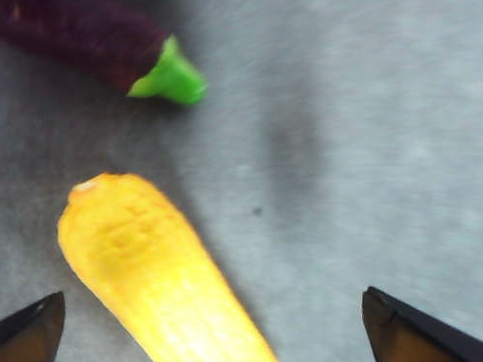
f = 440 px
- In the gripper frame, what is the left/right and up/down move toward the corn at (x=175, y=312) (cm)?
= left by 1.4 and down by 1.4
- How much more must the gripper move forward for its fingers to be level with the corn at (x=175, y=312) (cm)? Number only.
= 1.7
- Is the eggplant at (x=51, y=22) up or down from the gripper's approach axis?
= up
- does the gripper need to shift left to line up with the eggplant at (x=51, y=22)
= Yes.
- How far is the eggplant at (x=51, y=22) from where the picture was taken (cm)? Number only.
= 15.4
